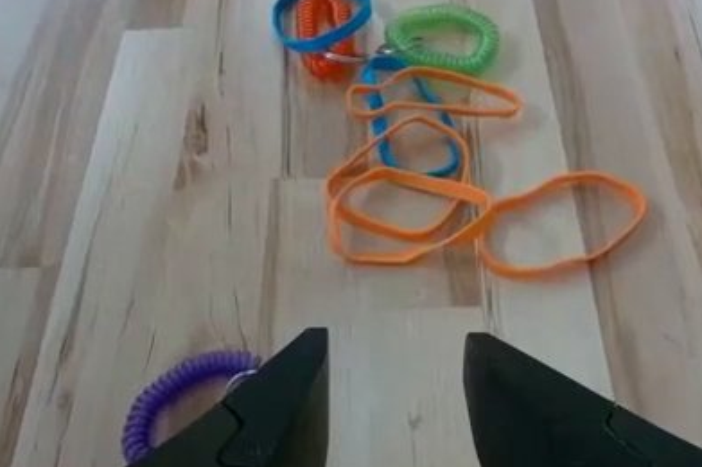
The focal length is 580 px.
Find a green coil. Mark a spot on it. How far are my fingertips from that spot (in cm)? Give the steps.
Where the fingertips would meet: at (398, 366), depth ≈ 11.0 cm
Green coil: at (438, 17), depth ≈ 29.5 cm
Forward = object depth - fingertip depth = 29.5 - 11.0 = 18.5 cm
Right of the fingertips ≈ 3.8 cm
Down from the fingertips ≈ -14.6 cm
Distance = √(forward² + right² + down²) = √(18.5² + 3.8² + (-14.6)²) = 23.9 cm
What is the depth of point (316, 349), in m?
0.096
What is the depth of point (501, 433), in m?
0.086
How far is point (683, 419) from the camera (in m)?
0.204
